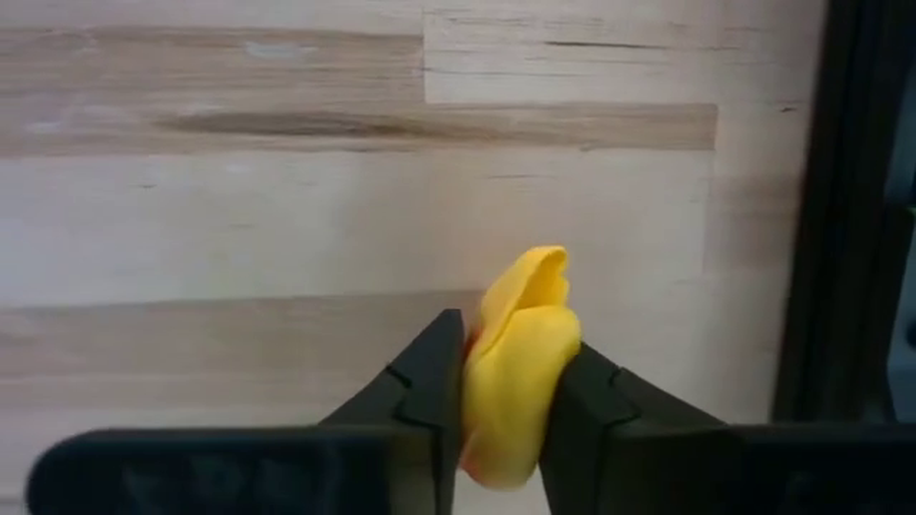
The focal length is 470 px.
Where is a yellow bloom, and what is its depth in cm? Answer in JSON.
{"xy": [518, 356], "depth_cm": 8.1}
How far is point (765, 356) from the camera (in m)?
0.13
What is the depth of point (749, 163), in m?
0.12
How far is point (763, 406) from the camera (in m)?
0.13
